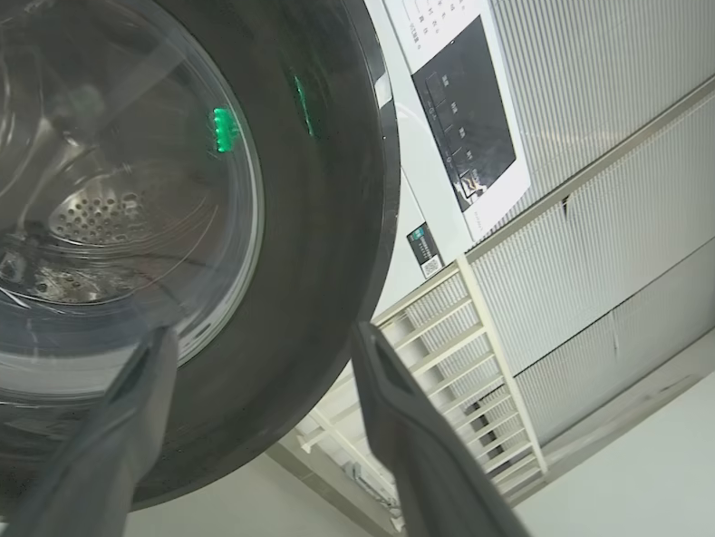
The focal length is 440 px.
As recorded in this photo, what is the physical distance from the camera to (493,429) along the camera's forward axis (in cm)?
231.9

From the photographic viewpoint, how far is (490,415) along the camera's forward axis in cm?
227.2

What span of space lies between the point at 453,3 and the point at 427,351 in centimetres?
163.1

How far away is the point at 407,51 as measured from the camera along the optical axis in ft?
1.127

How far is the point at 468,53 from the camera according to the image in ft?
1.218

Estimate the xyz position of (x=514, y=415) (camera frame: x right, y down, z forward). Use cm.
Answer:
(77.8, 74.1, 231.4)

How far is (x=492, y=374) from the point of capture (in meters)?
2.097

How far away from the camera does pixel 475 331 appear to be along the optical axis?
1.854 metres

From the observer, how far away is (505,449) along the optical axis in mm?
2437

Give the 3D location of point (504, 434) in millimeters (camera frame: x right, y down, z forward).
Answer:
(752, 862, 2371)

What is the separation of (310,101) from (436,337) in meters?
1.645

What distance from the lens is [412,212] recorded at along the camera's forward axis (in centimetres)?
41.1

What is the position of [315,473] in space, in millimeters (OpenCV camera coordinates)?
(-171, 877, 1838)

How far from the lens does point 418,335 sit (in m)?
1.776

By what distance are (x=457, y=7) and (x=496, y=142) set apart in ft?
0.399
